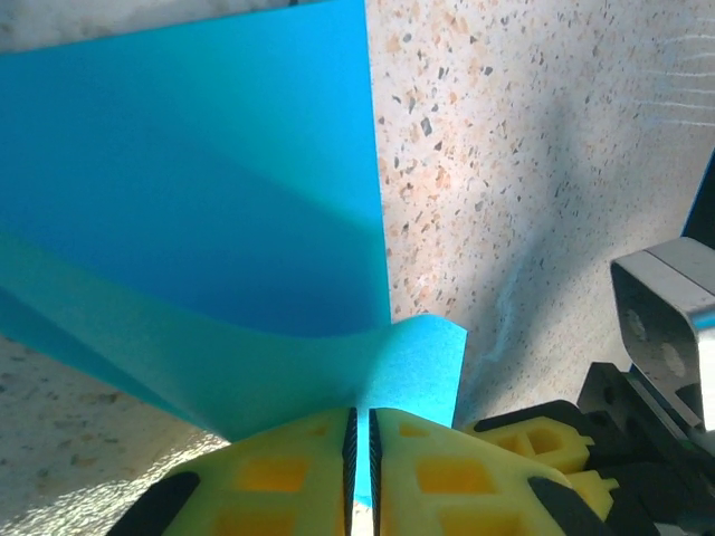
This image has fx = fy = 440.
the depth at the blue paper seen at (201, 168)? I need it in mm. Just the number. 65
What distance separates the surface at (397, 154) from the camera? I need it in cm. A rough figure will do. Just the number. 10
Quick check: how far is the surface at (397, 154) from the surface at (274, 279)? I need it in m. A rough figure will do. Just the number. 0.04
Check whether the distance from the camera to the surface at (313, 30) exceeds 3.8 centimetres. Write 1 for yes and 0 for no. 1
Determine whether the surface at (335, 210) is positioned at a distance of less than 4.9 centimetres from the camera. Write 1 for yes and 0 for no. 0
